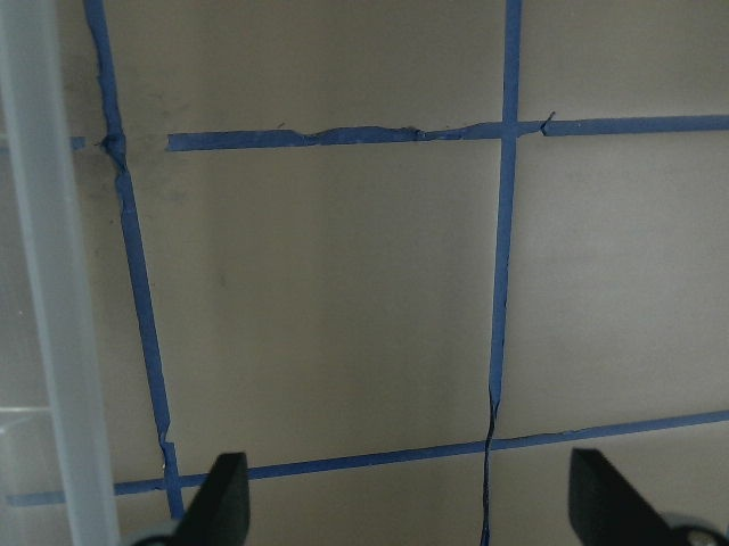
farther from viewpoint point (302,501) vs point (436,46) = point (302,501)
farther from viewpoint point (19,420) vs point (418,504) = point (418,504)
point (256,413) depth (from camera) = 376mm
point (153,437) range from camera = 369mm
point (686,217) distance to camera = 381mm
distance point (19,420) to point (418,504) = 295mm
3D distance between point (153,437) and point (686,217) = 412mm
